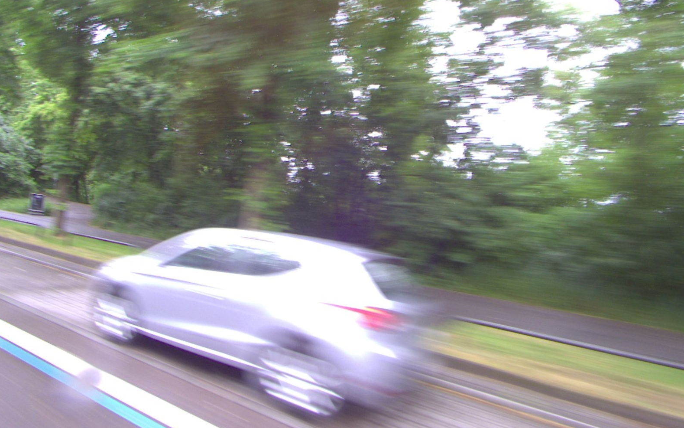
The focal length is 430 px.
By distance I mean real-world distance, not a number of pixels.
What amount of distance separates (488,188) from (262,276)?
9469 mm

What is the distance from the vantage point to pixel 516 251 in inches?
463

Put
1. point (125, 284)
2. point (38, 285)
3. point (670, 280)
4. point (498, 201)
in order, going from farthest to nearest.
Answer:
1. point (498, 201)
2. point (670, 280)
3. point (38, 285)
4. point (125, 284)

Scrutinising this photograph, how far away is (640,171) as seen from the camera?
10275 millimetres

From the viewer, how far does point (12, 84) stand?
17.5m

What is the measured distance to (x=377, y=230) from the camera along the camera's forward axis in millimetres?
15422

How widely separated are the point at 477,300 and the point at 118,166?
1912 cm

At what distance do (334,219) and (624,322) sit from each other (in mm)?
9522

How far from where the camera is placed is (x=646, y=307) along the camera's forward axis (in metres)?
9.91

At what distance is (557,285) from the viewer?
1049 centimetres

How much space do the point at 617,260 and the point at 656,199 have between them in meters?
1.69

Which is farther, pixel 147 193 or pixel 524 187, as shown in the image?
pixel 147 193

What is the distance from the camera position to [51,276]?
8.44 metres

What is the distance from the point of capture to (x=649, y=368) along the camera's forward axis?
550cm

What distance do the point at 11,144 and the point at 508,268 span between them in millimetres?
34163

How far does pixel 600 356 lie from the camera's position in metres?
5.88

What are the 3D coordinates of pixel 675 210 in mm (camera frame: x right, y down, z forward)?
(7446, -79, 9610)

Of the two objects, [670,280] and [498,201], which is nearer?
[670,280]

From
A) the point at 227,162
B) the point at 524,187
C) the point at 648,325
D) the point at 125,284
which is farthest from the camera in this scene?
the point at 227,162

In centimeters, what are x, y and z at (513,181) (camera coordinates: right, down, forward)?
(482, -87, 1214)

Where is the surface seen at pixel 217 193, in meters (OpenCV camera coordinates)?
(-5.56, -0.88, 19.09)

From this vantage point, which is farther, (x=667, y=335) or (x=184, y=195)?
(x=184, y=195)

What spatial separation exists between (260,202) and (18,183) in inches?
1131
